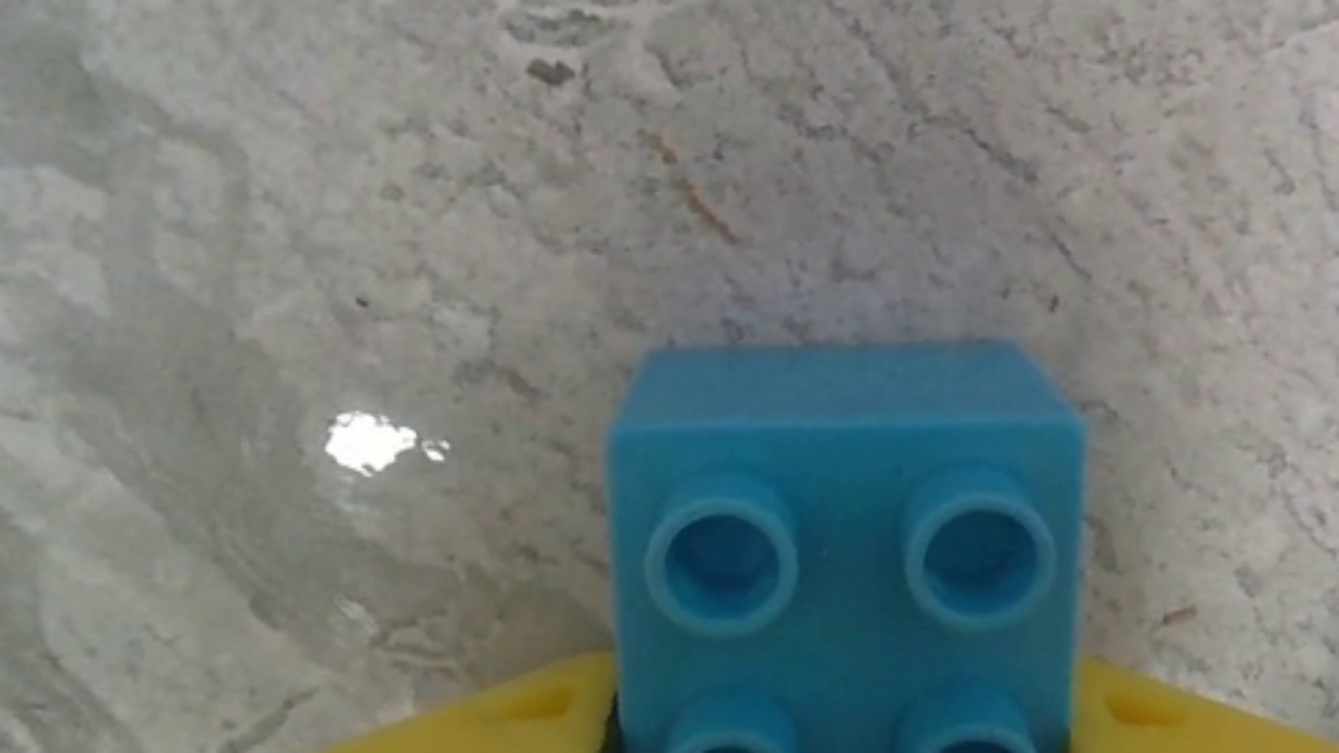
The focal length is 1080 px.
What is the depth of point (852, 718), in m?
0.08
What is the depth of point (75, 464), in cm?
8.7
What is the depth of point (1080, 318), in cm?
8.9
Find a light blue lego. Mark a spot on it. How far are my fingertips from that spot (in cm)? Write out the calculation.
Where the fingertips would meet: pixel (836, 718), depth ≈ 9.3 cm
Light blue lego: pixel (847, 524), depth ≈ 7.3 cm
Forward = object depth - fingertip depth = 7.3 - 9.3 = -2.0 cm
Right of the fingertips ≈ 0.0 cm
Down from the fingertips ≈ -2.1 cm
Total distance = √(forward² + right² + down²) = √((-2.0)² + 0.0² + (-2.1)²) = 2.9 cm
